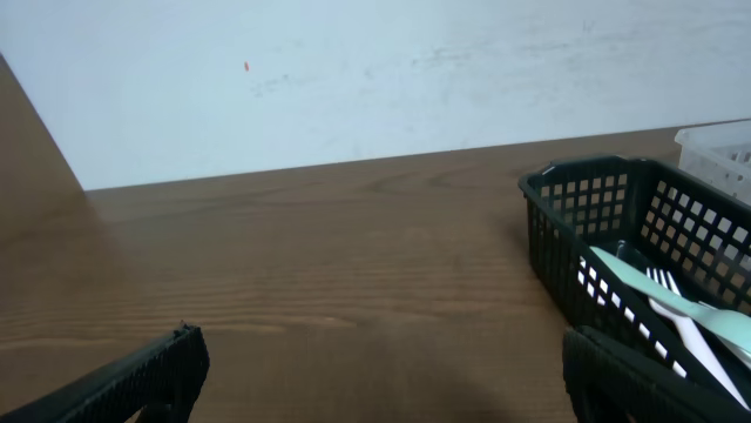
Q: is the gripper right of the black container located at 622,205
(yes/no)
A: No.
Q: how far is the white basket located at 708,160 off the gripper centerline, left or right, in meters? Reply in plain English.
A: From here, 0.282m to the right.
Q: Does the white fork located at 695,338 sit on the left-hand side of the gripper in this picture? (yes/no)
A: No.
Q: How far does the black container located at 622,205 lie from the point of view of this shot, in meters? Reply in plain English.
A: Roughly 0.353m from the viewpoint.
Q: Along the approach axis only, how far from the fingertips to the white basket located at 708,160, in meters? Reply in plain English.
A: It's 0.239m.
